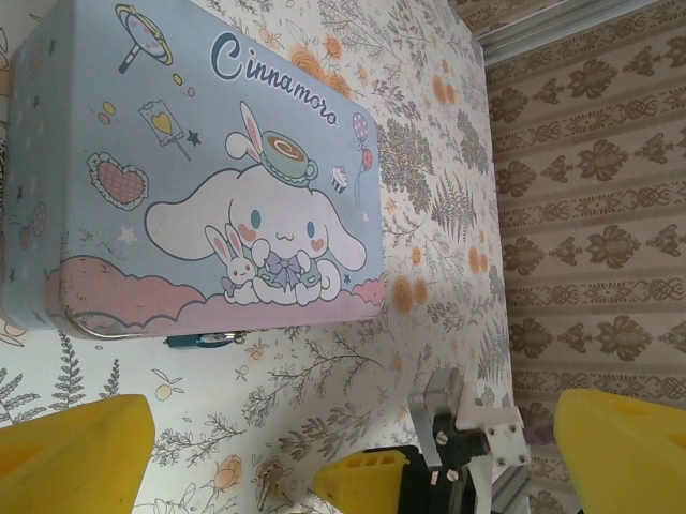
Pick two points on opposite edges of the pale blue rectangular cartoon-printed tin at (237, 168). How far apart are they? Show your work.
Physical size ≈ 18.0 cm
Opposite edges: (9, 168), (377, 168)
Apparent size = 377 - 9 = 368 px
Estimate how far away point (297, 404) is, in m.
0.288
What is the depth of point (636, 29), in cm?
65.5
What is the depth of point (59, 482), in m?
0.066
